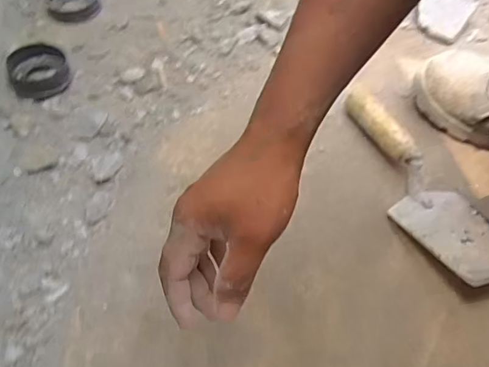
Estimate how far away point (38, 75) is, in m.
0.616
